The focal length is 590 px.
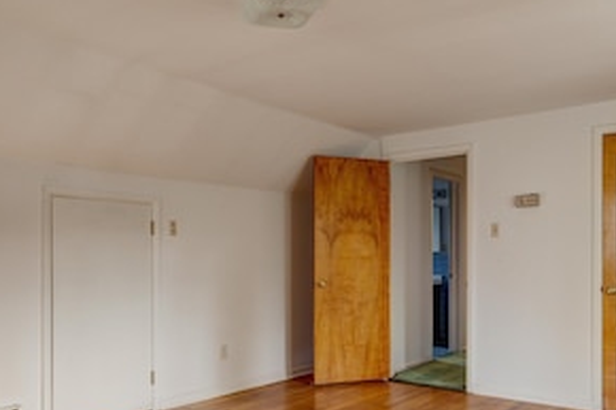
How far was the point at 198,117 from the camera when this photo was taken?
438 cm

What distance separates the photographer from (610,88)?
424cm

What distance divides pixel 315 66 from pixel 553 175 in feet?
7.43

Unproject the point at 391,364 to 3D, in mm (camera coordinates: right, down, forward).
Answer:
(834, 1602, 5804)

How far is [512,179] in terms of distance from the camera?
5025mm

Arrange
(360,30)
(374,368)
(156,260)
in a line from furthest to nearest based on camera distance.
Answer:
1. (374,368)
2. (156,260)
3. (360,30)

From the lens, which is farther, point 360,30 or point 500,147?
point 500,147

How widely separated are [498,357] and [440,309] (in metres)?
2.30

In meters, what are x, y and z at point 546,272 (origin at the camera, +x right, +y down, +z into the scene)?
(1.91, 0.56, 4.78)

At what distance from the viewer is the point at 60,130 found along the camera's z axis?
12.5 ft

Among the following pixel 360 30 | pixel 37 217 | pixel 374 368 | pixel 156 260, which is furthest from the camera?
pixel 374 368

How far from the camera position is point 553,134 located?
4.84 metres

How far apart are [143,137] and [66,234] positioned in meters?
0.87

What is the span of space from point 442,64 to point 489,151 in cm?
168

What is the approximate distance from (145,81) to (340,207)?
237cm

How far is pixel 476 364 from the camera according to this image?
5073 millimetres

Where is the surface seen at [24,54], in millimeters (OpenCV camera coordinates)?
(-1500, -780, 3213)

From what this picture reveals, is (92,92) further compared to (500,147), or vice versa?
(500,147)

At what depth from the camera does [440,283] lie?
287 inches

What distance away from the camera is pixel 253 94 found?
14.3ft

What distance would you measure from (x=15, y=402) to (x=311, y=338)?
125 inches

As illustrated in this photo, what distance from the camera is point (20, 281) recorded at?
3805mm

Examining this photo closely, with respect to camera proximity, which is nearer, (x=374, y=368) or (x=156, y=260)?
(x=156, y=260)
